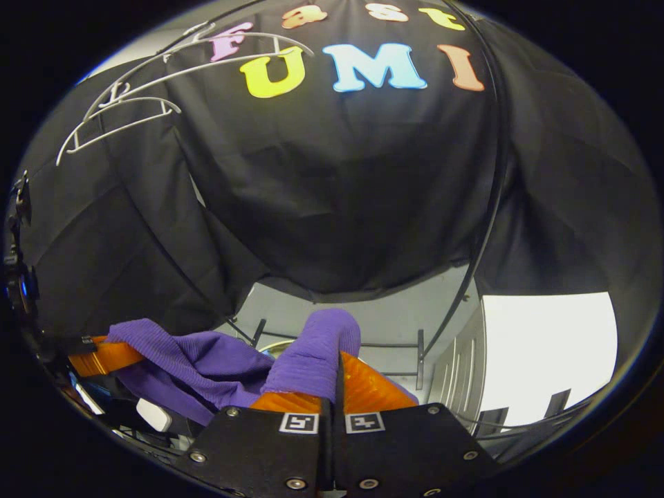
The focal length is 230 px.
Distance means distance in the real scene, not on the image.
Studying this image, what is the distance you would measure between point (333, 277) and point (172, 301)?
87.0 cm

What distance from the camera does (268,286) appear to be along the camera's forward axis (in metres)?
1.286

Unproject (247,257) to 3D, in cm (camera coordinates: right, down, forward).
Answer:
(-50.1, 5.6, 124.1)

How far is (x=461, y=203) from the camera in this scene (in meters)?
0.906

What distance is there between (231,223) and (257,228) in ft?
0.629

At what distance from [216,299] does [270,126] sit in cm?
101.5

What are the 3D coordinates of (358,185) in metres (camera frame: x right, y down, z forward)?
(0.106, -0.288, 0.850)

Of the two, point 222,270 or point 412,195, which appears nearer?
point 412,195

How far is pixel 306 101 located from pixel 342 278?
0.953m

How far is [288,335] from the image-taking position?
991 mm

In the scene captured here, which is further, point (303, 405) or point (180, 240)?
point (180, 240)

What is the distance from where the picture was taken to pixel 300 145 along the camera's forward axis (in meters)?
0.803

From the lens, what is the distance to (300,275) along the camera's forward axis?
1.190m

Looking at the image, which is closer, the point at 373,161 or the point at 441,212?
the point at 373,161

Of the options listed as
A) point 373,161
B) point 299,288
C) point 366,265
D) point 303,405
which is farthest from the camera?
point 299,288

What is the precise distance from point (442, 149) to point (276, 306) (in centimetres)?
119.1

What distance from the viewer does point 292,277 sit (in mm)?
1223

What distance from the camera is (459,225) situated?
989mm

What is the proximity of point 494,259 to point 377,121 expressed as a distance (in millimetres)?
961

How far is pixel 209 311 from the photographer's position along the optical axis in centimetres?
104.9

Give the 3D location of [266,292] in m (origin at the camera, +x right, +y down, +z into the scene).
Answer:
(-0.390, 0.296, 1.256)

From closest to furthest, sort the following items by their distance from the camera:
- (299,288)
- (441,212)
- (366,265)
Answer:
(441,212) < (366,265) < (299,288)

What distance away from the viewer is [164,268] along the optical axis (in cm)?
86.9
